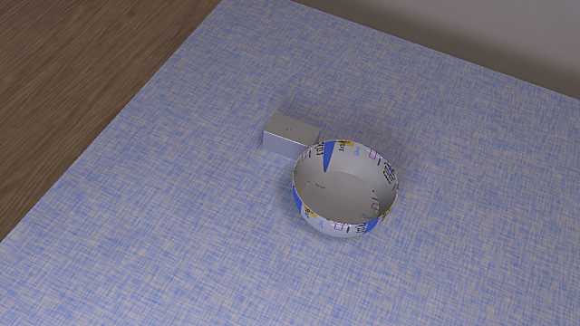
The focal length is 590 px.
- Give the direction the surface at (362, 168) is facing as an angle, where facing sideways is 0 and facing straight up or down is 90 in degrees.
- 24°
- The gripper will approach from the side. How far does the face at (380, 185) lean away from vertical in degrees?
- 23°
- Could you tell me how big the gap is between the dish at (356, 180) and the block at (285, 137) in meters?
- 0.010 m
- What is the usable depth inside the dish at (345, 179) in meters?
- 0.048 m
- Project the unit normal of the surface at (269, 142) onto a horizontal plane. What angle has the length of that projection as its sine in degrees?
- 90°
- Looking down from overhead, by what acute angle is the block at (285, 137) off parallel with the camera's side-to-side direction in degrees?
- 21°
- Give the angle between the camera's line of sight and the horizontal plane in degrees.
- 51°
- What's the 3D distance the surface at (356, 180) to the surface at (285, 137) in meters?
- 0.110 m
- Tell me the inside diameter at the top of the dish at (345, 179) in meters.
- 0.127 m
